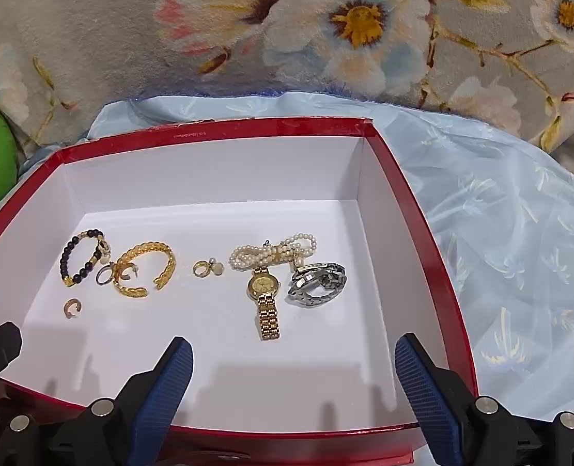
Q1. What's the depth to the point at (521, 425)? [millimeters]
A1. ~56 mm

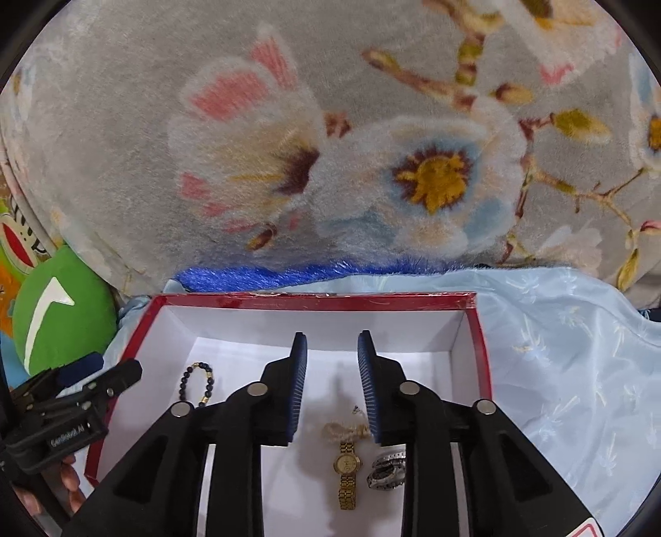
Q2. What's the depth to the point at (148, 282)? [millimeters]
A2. ~376 mm

